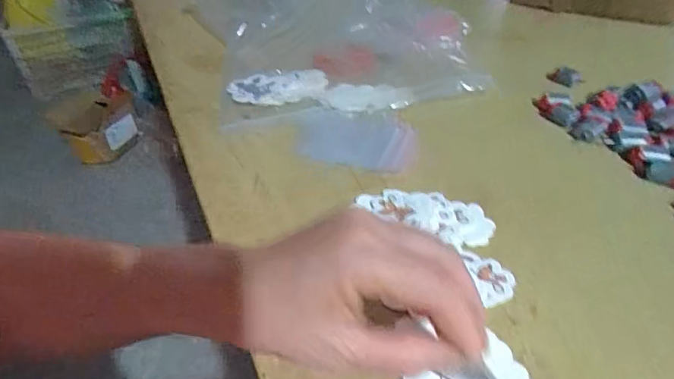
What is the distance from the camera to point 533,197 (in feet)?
1.27

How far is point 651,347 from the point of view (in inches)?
11.10

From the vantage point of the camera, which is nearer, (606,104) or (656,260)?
(656,260)

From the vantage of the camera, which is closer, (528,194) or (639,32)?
(528,194)

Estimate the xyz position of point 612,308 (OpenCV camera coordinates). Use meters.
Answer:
(0.182, 0.079, 0.306)

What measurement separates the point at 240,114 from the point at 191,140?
6.3 centimetres

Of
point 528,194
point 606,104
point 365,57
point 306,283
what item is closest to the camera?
point 306,283

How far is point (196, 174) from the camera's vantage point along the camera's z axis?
0.43 meters

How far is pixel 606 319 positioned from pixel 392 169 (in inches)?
7.94

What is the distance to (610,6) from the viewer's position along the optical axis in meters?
0.72

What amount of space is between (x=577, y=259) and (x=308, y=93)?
0.33m

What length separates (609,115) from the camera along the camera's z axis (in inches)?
17.95

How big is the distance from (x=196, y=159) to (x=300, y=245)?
0.26m

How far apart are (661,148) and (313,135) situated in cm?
31.6

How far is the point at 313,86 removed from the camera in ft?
1.78

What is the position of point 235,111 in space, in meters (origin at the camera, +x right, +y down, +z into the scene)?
(-0.112, -0.086, 0.513)

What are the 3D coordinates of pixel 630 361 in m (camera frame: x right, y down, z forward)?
(0.175, 0.103, 0.276)

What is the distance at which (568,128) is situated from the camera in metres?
0.46

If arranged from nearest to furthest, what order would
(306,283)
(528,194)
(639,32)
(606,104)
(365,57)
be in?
(306,283) → (528,194) → (606,104) → (365,57) → (639,32)

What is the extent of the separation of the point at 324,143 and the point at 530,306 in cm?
23.4

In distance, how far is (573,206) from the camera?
380 millimetres

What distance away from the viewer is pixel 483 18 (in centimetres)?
76.4

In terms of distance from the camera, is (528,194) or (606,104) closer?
(528,194)
